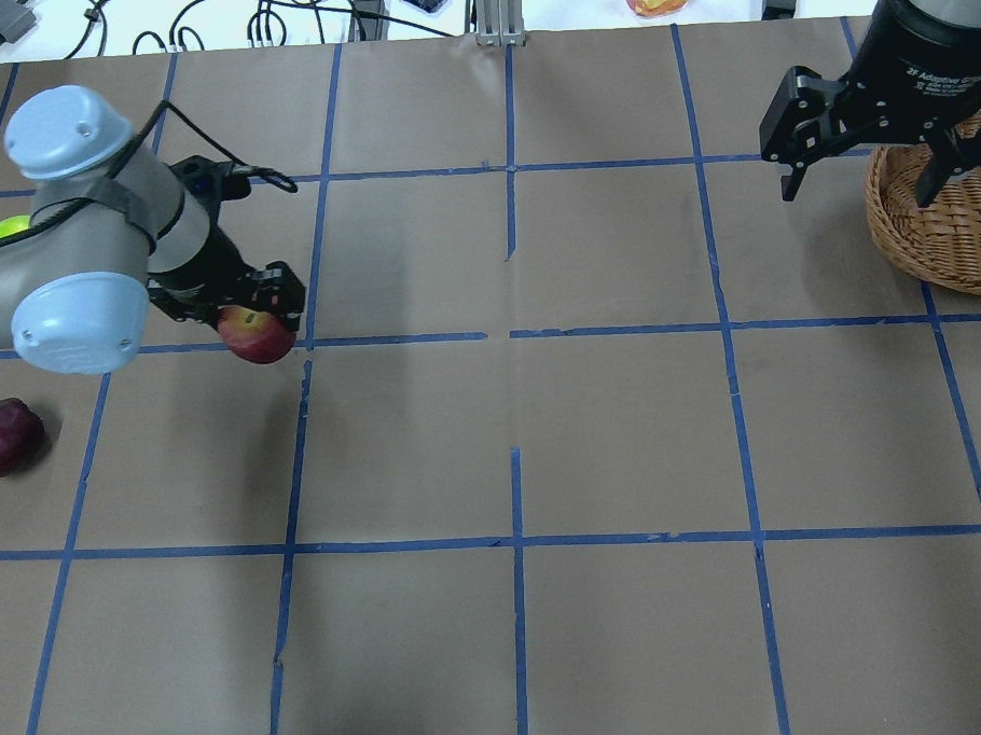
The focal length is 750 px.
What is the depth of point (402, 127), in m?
1.026
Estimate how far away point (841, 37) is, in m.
1.039
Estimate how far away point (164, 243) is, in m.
0.600
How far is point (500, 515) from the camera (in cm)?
79.6
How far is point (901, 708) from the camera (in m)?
0.704
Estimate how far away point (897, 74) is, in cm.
41.1
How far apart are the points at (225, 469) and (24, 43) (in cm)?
88.8
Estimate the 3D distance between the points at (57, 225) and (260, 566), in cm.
42.9
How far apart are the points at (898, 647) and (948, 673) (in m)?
0.049
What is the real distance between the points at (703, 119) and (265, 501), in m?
0.725
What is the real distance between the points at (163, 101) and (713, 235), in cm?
76.5
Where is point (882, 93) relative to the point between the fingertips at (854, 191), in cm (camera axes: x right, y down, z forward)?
-3.9, -3.2, -11.5
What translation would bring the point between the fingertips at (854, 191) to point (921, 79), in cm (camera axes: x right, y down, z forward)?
-2.9, -3.2, -13.8
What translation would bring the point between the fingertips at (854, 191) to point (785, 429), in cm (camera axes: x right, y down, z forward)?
5.9, 20.2, 28.3
